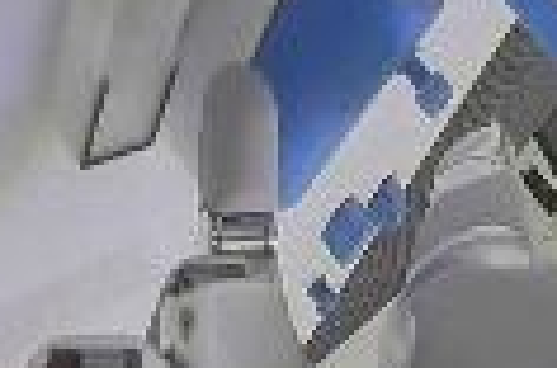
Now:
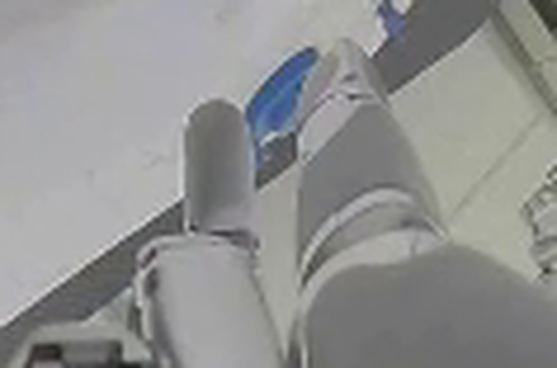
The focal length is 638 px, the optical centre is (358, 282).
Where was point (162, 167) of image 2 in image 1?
out of view
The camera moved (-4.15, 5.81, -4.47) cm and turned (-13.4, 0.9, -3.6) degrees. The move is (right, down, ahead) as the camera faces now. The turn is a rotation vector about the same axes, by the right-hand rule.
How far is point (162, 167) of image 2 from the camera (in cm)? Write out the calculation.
Same point in image 1: out of view, so can't triangulate
Depth ≈ 35.5 cm
